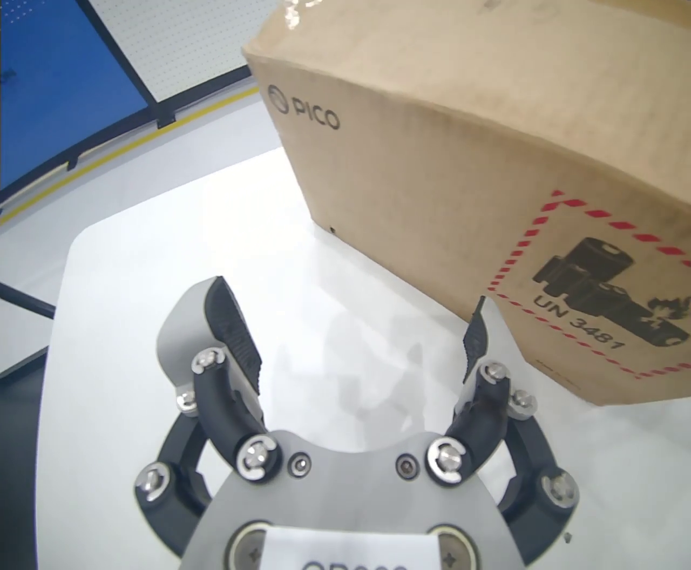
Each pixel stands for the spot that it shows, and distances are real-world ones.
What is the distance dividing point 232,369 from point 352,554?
0.061 metres

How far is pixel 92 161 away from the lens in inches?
63.40

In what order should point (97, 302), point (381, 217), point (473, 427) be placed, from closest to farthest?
point (473, 427), point (381, 217), point (97, 302)

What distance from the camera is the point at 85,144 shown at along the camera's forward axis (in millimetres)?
1572

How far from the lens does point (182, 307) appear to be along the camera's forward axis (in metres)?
0.093

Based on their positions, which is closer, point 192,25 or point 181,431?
point 181,431

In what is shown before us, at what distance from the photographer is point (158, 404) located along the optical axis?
228 millimetres

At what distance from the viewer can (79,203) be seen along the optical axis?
1430 millimetres

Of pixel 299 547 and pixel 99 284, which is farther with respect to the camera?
pixel 99 284

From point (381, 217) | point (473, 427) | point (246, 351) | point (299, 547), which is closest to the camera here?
point (299, 547)

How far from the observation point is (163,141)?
1589 millimetres

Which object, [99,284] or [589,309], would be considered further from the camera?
[99,284]

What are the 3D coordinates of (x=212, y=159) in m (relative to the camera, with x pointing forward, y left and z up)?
(1.428, 0.777, 0.717)

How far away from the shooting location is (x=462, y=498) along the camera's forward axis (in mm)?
52

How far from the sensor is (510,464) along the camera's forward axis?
169mm

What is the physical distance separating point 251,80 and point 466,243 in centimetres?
230.7

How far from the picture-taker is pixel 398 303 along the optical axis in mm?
235

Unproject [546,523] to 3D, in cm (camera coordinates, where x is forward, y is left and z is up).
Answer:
(5.6, -4.7, -5.8)

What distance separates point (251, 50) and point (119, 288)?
11.97 inches

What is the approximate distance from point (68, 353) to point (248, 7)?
217.9 cm

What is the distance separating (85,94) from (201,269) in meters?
2.104

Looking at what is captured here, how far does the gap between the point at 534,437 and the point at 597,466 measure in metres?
0.163

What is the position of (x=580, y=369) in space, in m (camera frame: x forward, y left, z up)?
(0.156, -0.147, -0.053)
